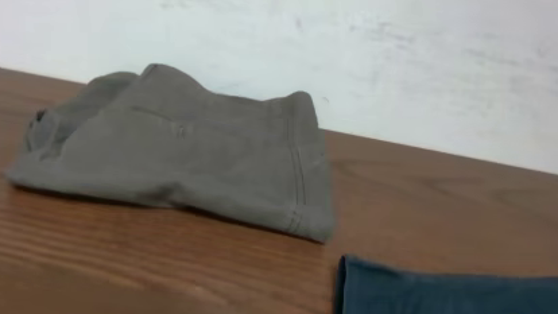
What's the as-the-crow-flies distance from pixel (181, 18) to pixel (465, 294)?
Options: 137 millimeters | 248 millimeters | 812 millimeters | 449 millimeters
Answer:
449 millimeters
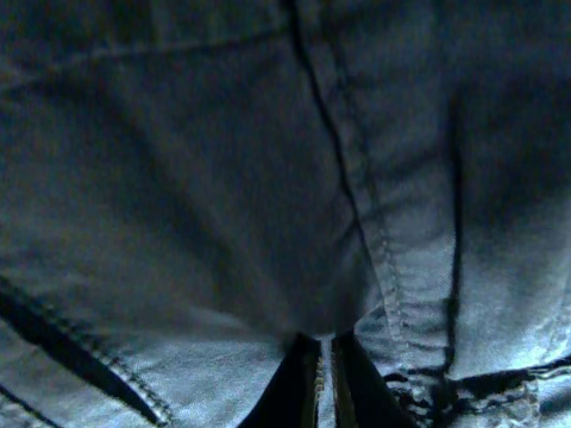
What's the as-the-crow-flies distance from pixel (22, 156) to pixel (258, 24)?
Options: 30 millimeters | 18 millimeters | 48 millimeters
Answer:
48 millimeters
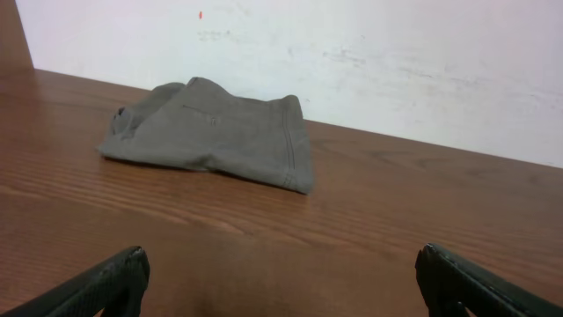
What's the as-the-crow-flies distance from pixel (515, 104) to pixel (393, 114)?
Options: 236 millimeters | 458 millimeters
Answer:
236 millimeters
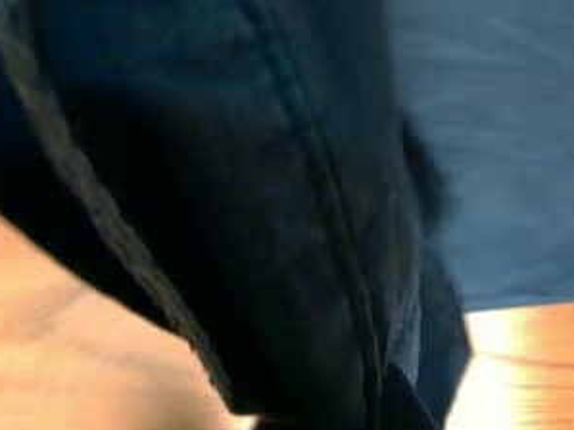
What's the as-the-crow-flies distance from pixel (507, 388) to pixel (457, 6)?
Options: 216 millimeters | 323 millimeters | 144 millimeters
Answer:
216 millimeters
